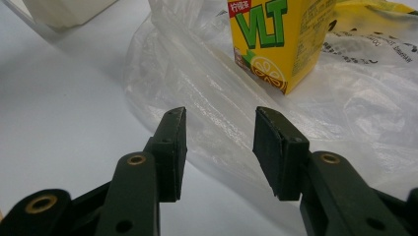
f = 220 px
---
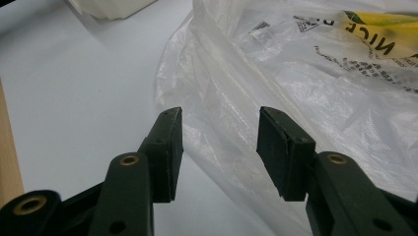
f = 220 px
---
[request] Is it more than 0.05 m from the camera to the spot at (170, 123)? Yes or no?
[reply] yes
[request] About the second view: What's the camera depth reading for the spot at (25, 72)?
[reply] 0.299 m
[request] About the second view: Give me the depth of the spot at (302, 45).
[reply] 0.211 m
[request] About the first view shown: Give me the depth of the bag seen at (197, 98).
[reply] 0.204 m
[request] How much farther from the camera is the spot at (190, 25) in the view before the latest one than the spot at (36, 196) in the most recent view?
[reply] 0.207 m
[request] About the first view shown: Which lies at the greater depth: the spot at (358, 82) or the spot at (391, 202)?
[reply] the spot at (358, 82)
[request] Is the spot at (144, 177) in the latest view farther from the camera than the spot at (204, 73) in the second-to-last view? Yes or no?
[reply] no
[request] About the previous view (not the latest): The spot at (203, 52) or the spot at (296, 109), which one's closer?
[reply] the spot at (296, 109)
